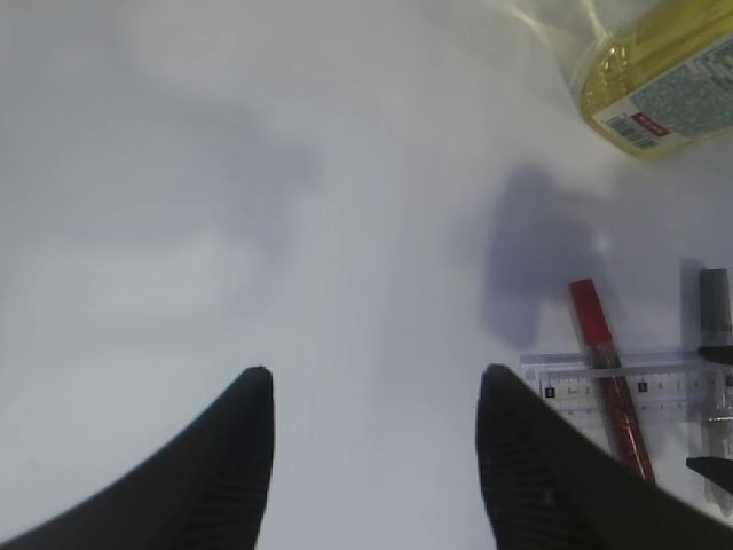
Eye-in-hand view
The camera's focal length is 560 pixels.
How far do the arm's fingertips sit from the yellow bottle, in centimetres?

About 20.7 centimetres

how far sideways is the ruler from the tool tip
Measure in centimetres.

Right 16.0 centimetres

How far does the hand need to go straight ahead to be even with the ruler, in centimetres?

About 15.8 centimetres

